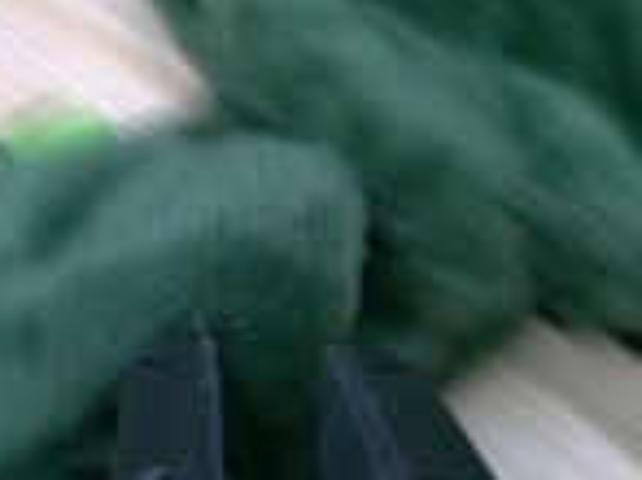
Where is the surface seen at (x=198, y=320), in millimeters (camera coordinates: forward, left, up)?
(103, 14, -9)

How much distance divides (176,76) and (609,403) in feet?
0.370

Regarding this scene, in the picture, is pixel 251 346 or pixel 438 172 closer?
pixel 251 346

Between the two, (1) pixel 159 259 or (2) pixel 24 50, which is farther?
(2) pixel 24 50

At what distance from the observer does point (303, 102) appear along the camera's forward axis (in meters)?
0.153

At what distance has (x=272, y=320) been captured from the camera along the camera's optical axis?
0.349 ft

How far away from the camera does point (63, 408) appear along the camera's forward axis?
0.323 feet

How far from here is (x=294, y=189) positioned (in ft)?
0.365

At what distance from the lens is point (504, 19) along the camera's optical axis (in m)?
0.163

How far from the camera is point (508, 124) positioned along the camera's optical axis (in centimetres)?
15.3

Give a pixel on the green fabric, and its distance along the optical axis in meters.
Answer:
[72,290], 0.100 meters

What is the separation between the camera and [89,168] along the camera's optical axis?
0.114 m

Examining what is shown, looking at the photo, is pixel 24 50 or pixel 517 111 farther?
pixel 24 50

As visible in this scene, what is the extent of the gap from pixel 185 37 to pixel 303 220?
0.351 feet

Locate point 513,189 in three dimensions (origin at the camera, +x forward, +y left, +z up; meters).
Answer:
(0.149, -0.028, 0.007)

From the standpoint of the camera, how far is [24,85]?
21.2cm

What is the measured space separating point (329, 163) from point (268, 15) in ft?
0.132
